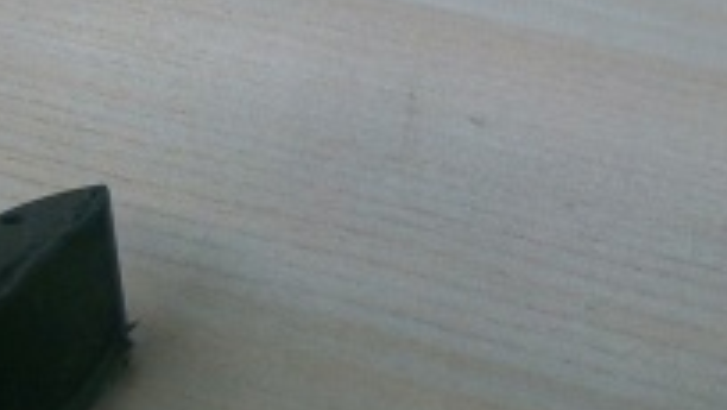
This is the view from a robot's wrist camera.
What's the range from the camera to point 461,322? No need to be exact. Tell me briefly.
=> Approximately 4 in.
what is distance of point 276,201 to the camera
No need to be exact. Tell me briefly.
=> It's about 4 in away.
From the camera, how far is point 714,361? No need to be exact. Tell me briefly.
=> Roughly 4 in from the viewpoint.
